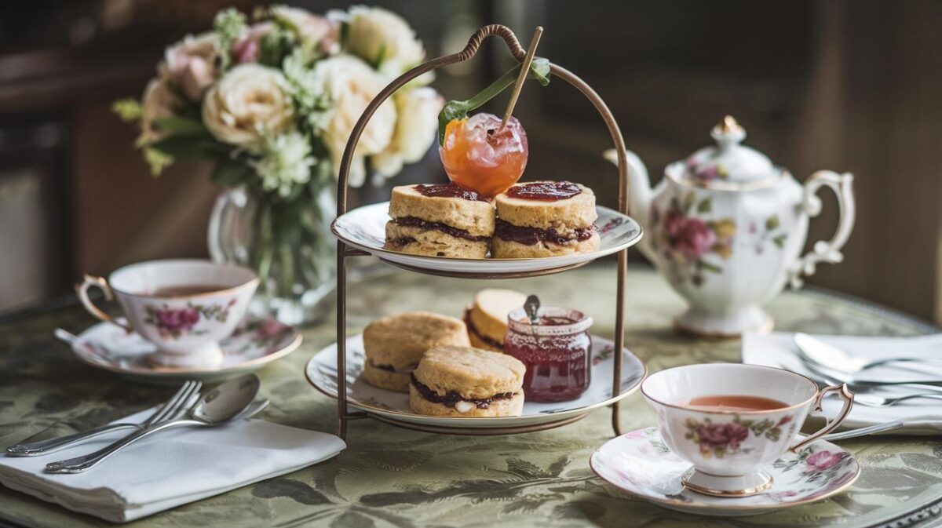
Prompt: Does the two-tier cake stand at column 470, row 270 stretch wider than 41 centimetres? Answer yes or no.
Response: no

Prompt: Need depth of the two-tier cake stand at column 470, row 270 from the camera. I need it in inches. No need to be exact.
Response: roughly 41 inches

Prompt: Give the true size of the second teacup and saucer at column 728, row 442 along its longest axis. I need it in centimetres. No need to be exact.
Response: roughly 16 centimetres

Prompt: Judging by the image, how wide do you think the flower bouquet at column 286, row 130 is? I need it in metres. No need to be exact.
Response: roughly 0.25 metres

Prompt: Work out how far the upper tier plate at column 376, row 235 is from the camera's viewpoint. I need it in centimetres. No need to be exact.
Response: roughly 113 centimetres

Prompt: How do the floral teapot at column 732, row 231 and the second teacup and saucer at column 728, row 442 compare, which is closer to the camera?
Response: the second teacup and saucer

